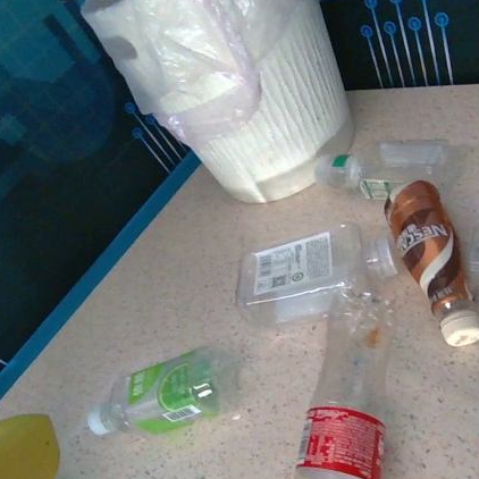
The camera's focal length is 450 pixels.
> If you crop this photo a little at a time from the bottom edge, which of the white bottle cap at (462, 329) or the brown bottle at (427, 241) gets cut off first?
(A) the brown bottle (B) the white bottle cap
(B)
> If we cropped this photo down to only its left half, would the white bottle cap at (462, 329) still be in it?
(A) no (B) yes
(A)
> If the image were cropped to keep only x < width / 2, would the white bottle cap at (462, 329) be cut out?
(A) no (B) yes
(B)
